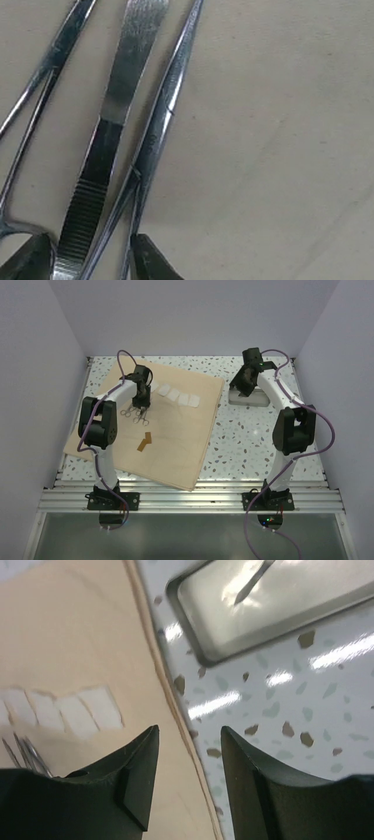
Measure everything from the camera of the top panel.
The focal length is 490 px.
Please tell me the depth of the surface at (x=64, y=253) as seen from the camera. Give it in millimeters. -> 165
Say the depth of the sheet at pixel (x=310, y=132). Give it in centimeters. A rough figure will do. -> 15
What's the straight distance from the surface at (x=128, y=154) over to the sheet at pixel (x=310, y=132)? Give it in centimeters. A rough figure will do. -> 6
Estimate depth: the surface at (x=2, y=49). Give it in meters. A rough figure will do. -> 0.14
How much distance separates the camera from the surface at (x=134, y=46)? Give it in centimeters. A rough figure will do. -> 14
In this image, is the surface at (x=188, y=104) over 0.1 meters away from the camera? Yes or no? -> Yes.
